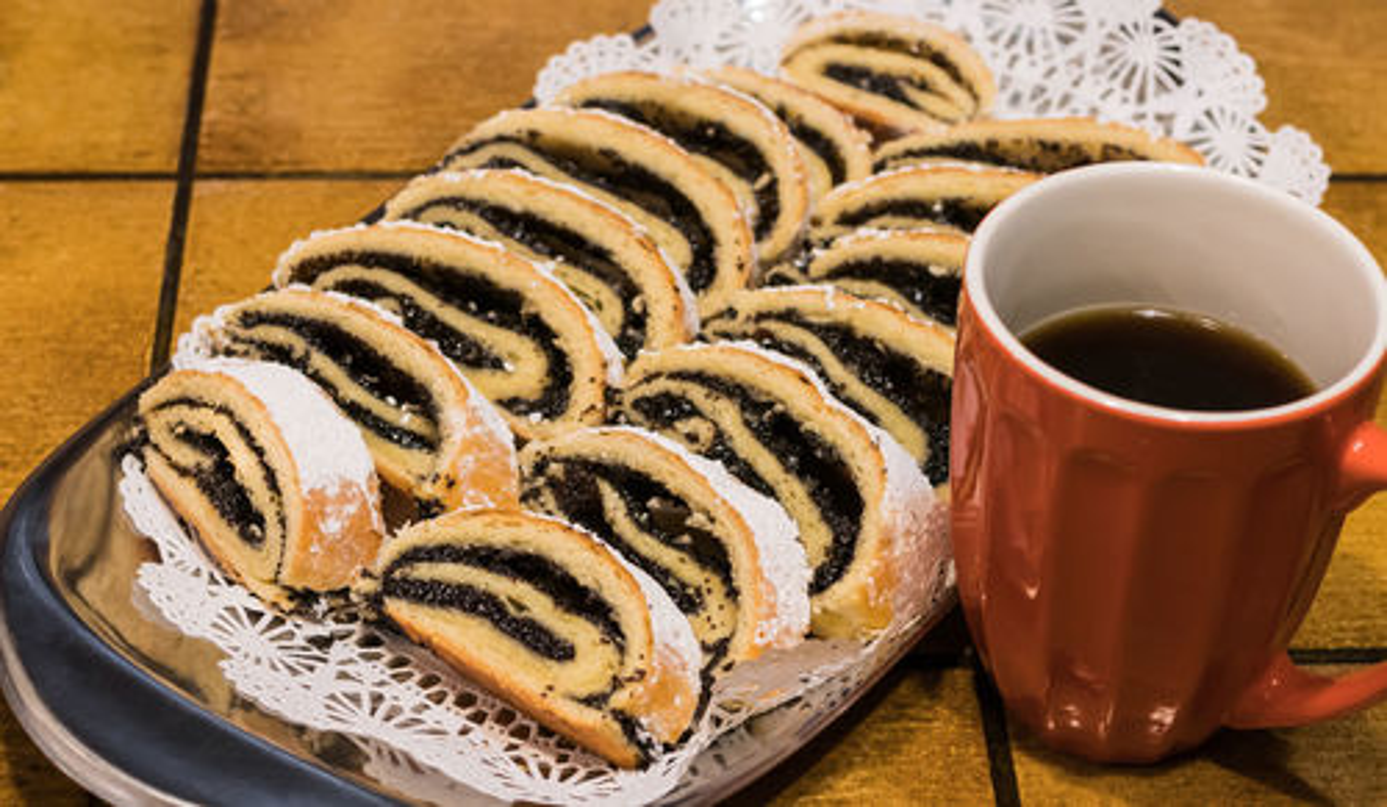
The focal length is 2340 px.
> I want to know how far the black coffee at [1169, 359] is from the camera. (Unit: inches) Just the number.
21
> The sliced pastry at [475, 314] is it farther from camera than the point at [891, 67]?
No.
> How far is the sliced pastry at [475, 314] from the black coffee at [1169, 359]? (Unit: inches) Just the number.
8
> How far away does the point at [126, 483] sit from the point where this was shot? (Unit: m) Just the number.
0.59
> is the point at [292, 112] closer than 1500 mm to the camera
Yes.
